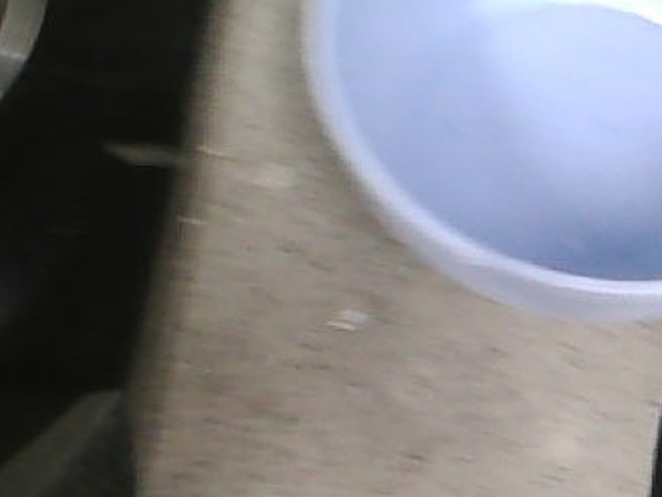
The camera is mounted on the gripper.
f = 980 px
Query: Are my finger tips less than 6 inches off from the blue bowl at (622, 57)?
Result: No.
